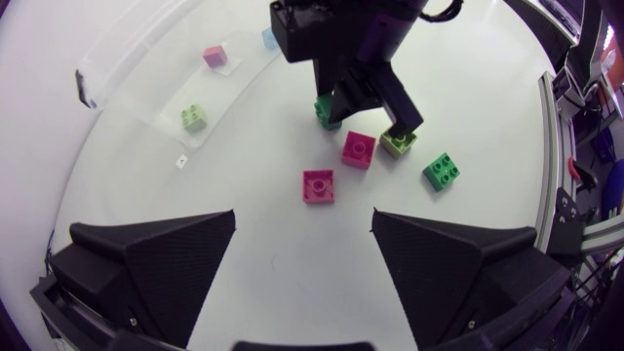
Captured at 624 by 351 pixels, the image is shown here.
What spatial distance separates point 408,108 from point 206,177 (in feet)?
0.805

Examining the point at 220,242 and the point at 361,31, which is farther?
the point at 361,31

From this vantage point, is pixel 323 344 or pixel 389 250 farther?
pixel 323 344

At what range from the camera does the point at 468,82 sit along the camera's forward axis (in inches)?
10.36

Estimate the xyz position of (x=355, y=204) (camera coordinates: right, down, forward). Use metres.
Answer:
(0.057, 0.049, 0.232)

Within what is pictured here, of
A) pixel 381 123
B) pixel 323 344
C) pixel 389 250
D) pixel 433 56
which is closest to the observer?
pixel 389 250

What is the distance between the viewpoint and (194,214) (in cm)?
25.3

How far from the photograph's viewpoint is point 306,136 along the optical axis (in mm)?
267

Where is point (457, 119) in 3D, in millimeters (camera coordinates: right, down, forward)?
(212, -54, 246)

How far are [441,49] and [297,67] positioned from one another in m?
0.252

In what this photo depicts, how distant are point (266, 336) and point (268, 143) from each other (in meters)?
0.236

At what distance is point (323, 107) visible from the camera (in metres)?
0.241

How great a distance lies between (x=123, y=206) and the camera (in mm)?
276

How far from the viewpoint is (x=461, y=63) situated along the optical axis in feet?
0.908

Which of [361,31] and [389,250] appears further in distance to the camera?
[361,31]

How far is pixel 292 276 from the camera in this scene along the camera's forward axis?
0.701 ft

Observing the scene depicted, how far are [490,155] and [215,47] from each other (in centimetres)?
37.3

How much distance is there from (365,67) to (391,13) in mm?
50

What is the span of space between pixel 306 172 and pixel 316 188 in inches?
0.81

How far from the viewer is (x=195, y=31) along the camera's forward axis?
6.68 inches

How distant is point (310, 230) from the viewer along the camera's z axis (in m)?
0.229

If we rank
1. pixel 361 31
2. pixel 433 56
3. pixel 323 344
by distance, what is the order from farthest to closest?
pixel 433 56 > pixel 323 344 > pixel 361 31

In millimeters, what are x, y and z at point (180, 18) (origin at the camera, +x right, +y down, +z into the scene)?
(-105, -122, 141)
